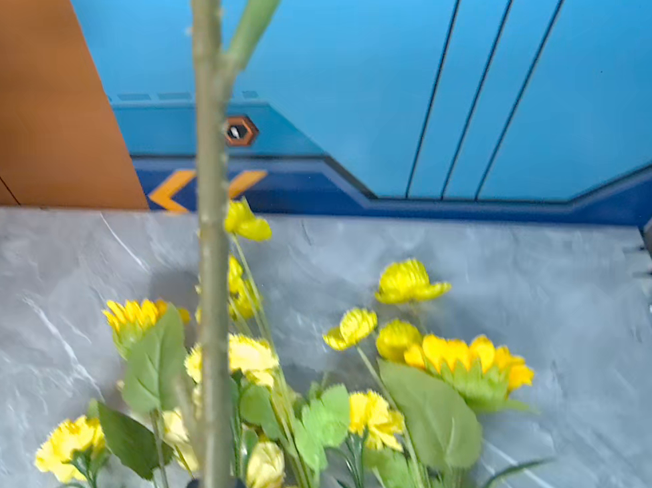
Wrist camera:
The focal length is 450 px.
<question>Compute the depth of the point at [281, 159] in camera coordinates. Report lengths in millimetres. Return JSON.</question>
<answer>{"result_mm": 508}</answer>
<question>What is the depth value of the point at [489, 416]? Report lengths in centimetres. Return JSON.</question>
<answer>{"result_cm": 44}</answer>
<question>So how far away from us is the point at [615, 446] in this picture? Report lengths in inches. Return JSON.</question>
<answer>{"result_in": 17}</answer>
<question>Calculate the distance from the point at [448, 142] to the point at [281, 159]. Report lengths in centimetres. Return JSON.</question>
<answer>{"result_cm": 17}</answer>
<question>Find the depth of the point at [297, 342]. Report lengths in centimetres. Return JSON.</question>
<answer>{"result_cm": 46}</answer>
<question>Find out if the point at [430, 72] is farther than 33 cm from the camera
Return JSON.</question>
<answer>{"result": true}</answer>
